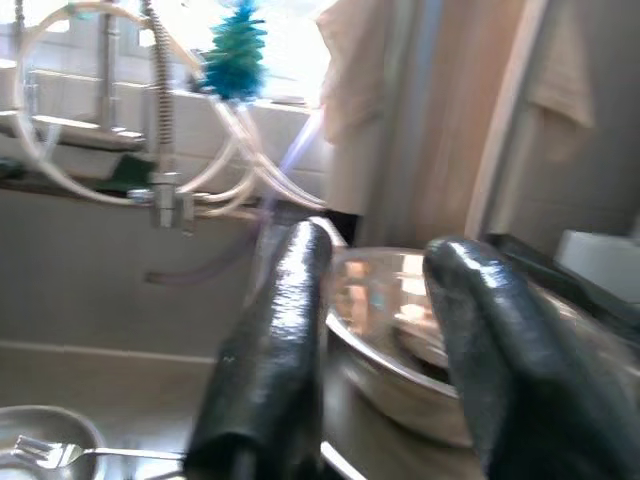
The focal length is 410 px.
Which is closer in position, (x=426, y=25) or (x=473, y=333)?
(x=473, y=333)

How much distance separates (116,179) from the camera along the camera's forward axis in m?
0.494

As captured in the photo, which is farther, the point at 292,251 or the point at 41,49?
the point at 41,49

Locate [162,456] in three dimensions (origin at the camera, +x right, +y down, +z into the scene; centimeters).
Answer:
(-16.0, 23.1, 40.4)

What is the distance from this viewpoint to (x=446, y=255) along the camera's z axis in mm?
90

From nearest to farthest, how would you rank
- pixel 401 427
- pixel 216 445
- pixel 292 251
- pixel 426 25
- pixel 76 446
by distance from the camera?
1. pixel 216 445
2. pixel 292 251
3. pixel 401 427
4. pixel 426 25
5. pixel 76 446

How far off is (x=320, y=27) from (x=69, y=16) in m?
0.280

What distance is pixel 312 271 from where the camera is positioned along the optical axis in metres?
0.073

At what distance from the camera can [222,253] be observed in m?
0.498

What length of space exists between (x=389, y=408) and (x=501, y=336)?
0.126m

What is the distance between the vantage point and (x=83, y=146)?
1.557ft

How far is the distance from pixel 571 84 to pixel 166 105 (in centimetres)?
39.1

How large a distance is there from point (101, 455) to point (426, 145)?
0.421 metres

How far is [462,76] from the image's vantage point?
0.288 m

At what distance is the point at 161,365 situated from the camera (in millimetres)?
526

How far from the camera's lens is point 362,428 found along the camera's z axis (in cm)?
16.6

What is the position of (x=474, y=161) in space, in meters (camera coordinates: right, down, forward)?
(0.117, -0.052, 0.302)

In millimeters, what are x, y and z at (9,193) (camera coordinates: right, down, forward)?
(-362, -43, 464)

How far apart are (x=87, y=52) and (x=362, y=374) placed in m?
0.510

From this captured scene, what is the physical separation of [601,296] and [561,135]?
6.65 inches

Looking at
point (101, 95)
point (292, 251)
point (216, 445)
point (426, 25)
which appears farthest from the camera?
point (101, 95)

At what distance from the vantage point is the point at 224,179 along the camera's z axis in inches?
19.99

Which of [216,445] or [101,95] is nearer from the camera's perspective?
[216,445]
